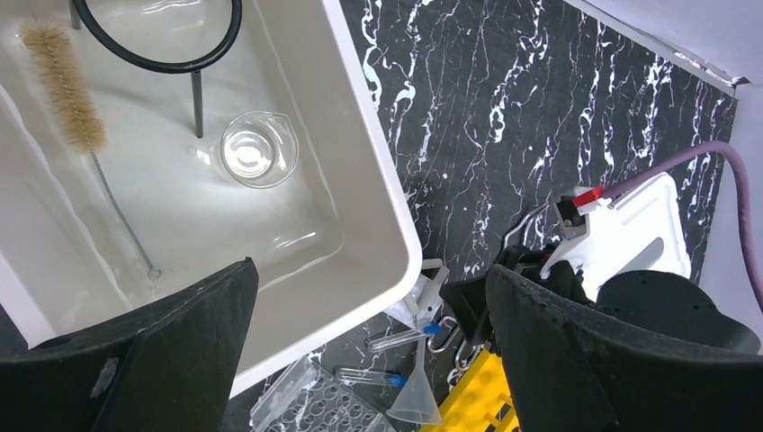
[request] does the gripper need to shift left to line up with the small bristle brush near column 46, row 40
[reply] yep
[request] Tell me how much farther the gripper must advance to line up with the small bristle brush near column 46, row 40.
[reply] about 197 mm
